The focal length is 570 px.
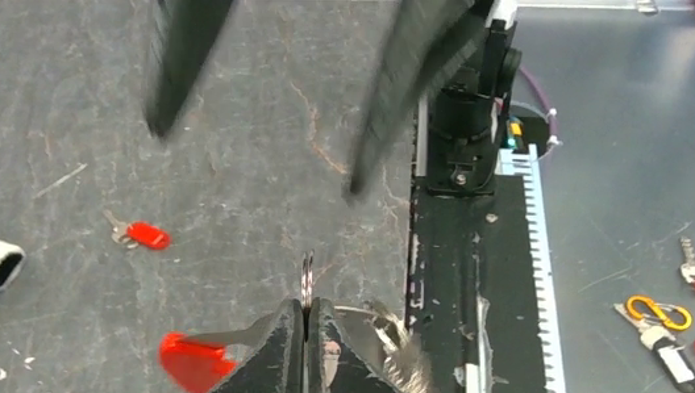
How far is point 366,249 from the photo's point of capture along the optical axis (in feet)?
1.822

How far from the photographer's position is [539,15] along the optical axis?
31.72 inches

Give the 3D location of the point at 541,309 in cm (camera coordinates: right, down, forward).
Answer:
(17.2, 10.1, 51.0)

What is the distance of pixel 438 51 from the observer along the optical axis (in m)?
0.164

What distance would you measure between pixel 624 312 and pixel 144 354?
16.70 inches

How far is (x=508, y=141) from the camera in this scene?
25.49 inches

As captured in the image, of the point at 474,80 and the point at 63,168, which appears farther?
the point at 63,168

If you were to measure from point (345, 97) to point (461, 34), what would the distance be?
0.537 metres

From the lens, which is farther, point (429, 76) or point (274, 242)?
point (274, 242)

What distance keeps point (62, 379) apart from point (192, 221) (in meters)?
0.195

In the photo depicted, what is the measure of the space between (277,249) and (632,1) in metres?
0.612

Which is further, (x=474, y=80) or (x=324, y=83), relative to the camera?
(x=324, y=83)

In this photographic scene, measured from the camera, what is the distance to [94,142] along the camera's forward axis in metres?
0.661

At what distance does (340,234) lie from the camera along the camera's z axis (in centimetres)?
56.7

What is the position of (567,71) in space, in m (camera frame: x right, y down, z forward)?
(0.268, -0.152, 0.725)

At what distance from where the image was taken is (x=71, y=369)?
1.559ft

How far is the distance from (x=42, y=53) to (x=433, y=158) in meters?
0.562

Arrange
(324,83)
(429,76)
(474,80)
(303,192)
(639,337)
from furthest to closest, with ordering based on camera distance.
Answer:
(324,83)
(303,192)
(474,80)
(639,337)
(429,76)

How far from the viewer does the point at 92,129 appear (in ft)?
2.214

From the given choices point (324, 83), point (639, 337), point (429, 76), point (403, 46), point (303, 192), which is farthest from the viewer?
point (324, 83)

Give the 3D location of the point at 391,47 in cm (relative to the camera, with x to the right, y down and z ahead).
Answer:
(0.9, -3.3, 13.0)

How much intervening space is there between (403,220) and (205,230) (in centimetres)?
20.1

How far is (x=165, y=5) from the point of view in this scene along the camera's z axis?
134 millimetres
